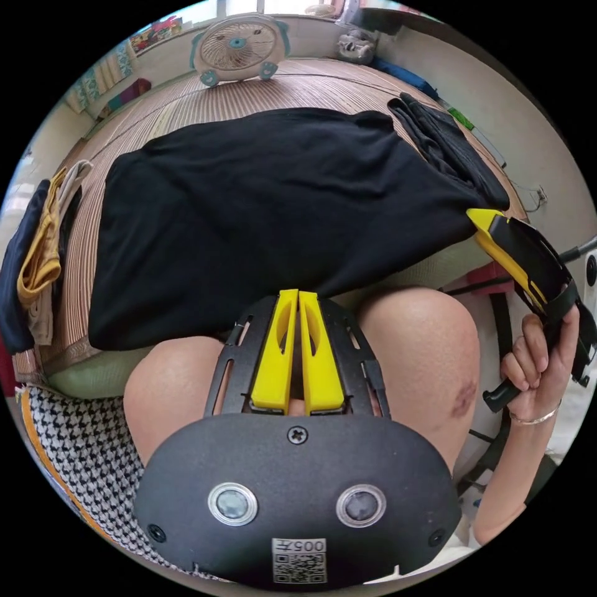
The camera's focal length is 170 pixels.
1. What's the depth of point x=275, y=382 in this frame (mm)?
69 mm
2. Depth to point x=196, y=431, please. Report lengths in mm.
43 mm
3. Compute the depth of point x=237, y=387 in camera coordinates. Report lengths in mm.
64 mm
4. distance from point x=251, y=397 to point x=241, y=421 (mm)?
15 mm
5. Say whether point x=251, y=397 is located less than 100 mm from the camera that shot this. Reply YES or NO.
YES
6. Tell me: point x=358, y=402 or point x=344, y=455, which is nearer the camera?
point x=344, y=455
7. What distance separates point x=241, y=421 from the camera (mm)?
48 mm
